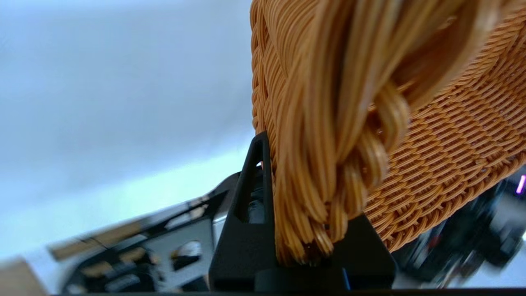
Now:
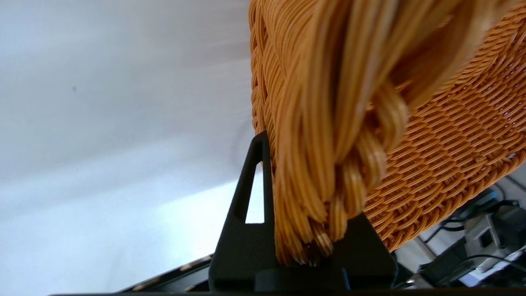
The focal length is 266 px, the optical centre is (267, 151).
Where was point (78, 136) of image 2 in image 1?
[113, 55]
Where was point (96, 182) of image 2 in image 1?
[116, 97]
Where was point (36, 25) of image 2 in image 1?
out of view
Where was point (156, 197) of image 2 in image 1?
[155, 122]
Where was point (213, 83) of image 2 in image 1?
[197, 31]
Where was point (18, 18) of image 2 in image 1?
out of view
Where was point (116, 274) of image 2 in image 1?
[114, 203]
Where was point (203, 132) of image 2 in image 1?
[190, 68]
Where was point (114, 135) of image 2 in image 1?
[134, 59]
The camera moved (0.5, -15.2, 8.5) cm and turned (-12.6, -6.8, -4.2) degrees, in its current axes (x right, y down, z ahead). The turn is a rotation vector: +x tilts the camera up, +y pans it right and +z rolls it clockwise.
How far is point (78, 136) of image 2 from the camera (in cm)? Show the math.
In image 1: (113, 55)
Lens distortion: small
Corrected for the turn = (113, 55) rotated by (12.6, 6.8, 4.2) degrees = (148, -20)
Parallax in y = -20 - 136 = -156 px
Pixels from centre = -20 - 151 = -171 px
Depth = (focal length · move down - pixels from centre · move ahead) / parallax = (266 · (-15.2) - (-171) · 8.5) / (-156) = (-4043.2 - (-1453.5)) / (-156) = -2589.7 / (-156) = 16.6 cm
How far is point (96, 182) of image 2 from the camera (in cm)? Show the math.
In image 1: (116, 97)
Lens distortion: small
Corrected for the turn = (116, 97) rotated by (12.6, 6.8, 4.2) degrees = (152, 27)
Parallax in y = 27 - 182 = -155 px
Pixels from centre = 27 - 151 = -124 px
Depth = (focal length · move down - pixels from centre · move ahead) / parallax = (266 · (-15.2) - (-124) · 8.5) / (-155) = (-4043.2 - (-1054)) / (-155) = -2989.2 / (-155) = 19.3 cm
